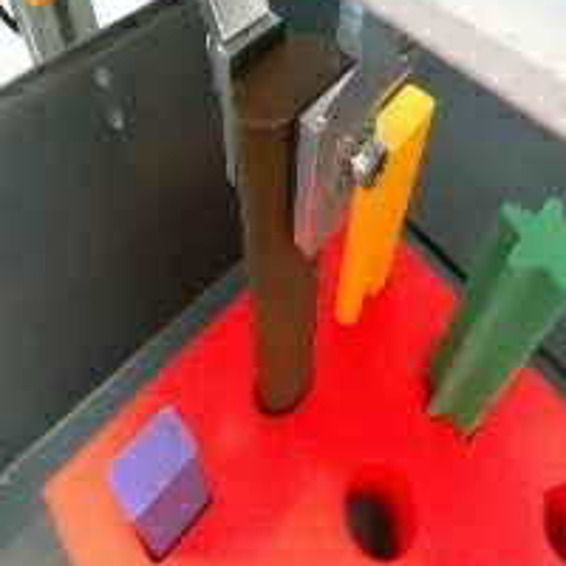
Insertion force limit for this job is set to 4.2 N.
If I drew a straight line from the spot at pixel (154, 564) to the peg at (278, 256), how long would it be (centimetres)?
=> About 13.0 cm
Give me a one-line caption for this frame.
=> A metal gripper holds a brown oblong peg at a red board that also has purple, orange and green pegs standing in it.
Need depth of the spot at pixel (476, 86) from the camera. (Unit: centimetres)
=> About 32.9 cm
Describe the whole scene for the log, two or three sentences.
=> A red board with shaped holes sits between dark grey walls, with purple, orange and green pegs standing in it. Metal gripper jaws hold a tall brown peg whose lower end is at one of the holes. At least one round hole near the front is empty.
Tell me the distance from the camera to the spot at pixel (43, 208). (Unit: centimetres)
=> About 23.0 cm
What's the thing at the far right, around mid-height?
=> a green star-shaped peg
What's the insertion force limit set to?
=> 4.2 N
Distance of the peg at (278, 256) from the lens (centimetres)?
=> About 15.4 cm
